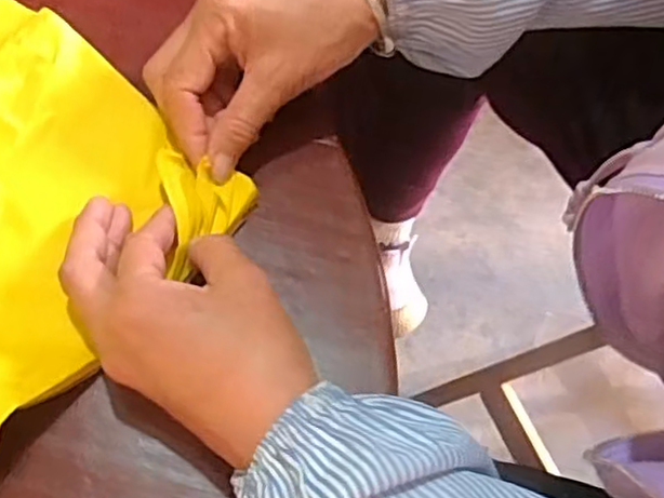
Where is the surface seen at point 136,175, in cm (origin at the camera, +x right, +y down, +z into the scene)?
(-10.7, -4.0, 37.9)

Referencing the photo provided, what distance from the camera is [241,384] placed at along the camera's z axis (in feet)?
0.885

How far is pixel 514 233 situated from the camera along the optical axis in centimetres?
99.2

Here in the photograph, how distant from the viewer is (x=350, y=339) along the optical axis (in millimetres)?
374

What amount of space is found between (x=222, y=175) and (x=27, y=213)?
0.104m

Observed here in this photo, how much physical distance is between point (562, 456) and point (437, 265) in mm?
272

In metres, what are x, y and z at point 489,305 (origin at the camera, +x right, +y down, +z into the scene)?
(0.193, 0.072, 0.930)

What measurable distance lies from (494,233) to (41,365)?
760mm

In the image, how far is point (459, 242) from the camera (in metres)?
0.969

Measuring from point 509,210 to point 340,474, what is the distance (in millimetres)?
804

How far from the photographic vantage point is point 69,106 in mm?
375

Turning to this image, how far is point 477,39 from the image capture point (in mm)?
383

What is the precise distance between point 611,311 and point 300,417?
0.156 m

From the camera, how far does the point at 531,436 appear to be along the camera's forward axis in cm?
77.3

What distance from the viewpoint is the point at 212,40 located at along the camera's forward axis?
353mm

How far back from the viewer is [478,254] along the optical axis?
0.966 metres

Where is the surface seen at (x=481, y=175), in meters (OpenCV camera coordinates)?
(0.199, -0.100, 1.015)
